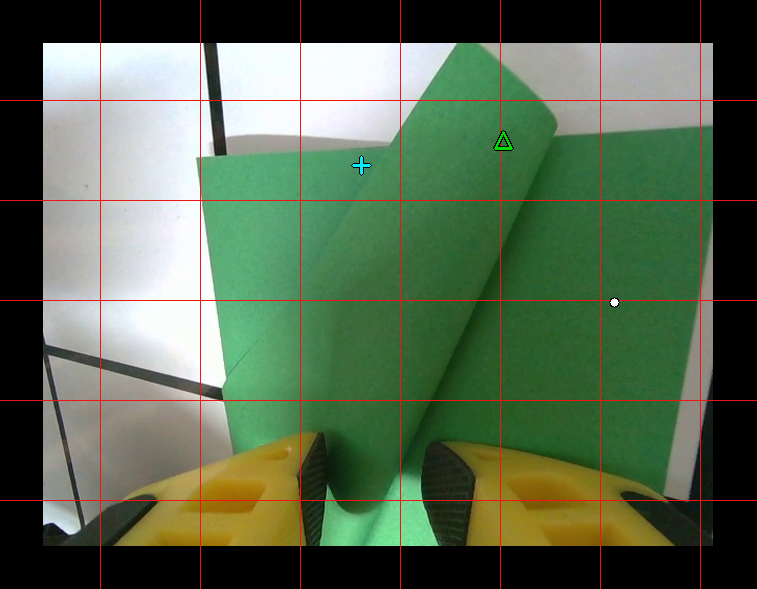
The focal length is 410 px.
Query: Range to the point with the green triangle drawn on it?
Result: Approximately 6.2 cm
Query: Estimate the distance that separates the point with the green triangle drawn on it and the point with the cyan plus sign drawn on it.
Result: Approximately 2.5 cm
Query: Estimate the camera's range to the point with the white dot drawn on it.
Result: Approximately 6.3 cm
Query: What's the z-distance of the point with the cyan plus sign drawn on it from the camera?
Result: Approximately 7.5 cm
